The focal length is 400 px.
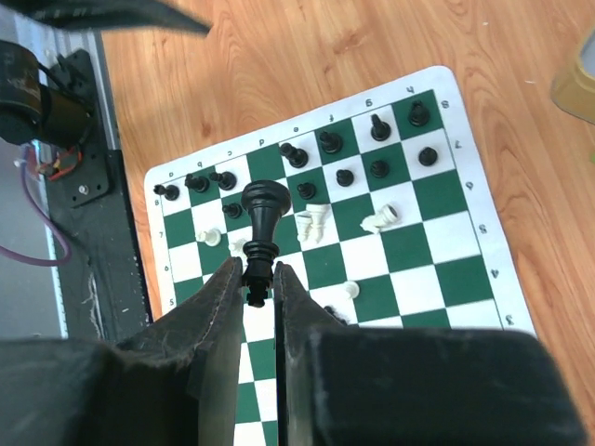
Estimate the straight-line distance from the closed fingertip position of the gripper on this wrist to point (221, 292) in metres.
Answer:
0.04

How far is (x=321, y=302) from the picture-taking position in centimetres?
36.8

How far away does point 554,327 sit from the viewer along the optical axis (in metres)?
0.31

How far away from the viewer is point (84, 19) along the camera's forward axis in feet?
0.64

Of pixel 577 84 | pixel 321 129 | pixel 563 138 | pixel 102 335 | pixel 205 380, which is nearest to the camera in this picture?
pixel 205 380

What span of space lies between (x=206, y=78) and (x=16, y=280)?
36.2 centimetres

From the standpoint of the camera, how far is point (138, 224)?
0.45 metres

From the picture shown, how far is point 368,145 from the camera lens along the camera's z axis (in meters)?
0.37

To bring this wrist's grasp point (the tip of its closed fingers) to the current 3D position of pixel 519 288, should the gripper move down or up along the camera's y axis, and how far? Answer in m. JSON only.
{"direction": "down", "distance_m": 0.034}

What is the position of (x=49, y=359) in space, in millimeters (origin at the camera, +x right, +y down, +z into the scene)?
(-20, 11, 32)

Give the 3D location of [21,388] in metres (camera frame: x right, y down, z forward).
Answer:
(-0.022, 0.013, 0.030)

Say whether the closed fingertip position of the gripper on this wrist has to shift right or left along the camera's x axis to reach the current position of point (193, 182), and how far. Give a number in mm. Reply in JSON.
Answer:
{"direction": "left", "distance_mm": 92}

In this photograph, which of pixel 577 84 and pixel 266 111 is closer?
pixel 577 84

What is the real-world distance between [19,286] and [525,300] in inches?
22.33

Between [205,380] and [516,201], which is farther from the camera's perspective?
[516,201]

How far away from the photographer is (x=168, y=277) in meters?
0.42

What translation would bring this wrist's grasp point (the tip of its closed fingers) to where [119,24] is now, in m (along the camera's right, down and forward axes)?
(-0.077, -0.120, 0.050)

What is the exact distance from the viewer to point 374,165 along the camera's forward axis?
0.35 m

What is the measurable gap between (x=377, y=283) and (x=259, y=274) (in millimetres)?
231

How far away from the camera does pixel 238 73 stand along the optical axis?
421mm

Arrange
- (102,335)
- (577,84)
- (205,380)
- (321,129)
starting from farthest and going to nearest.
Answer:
(102,335) > (321,129) > (577,84) > (205,380)

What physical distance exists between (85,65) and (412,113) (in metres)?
0.40

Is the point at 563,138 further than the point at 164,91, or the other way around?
the point at 164,91

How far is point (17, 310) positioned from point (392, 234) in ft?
1.56

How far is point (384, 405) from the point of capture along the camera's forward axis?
3.1cm

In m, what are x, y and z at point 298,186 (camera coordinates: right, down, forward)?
(0.001, -0.034, 0.371)

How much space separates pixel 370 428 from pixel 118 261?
0.47 metres
